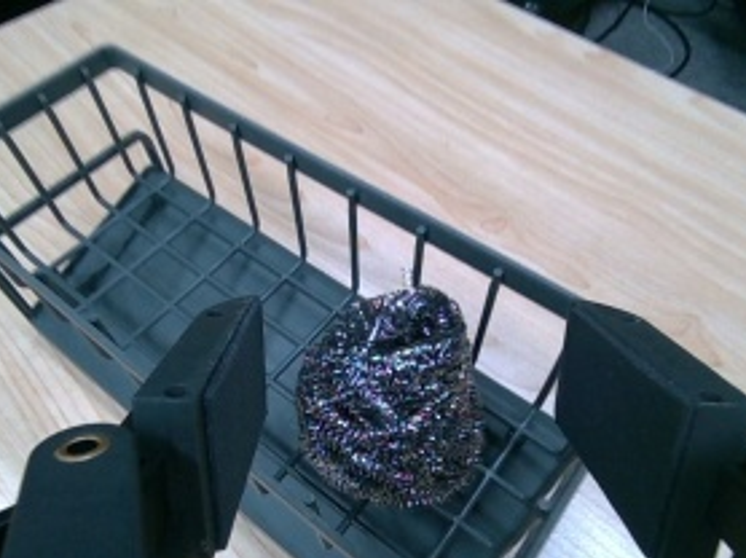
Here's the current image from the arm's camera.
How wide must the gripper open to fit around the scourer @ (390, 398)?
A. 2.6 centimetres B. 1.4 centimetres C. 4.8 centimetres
C

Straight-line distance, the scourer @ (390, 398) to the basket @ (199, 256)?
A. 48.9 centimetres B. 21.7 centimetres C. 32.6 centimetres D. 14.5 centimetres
D

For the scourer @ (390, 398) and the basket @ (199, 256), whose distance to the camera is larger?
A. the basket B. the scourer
A

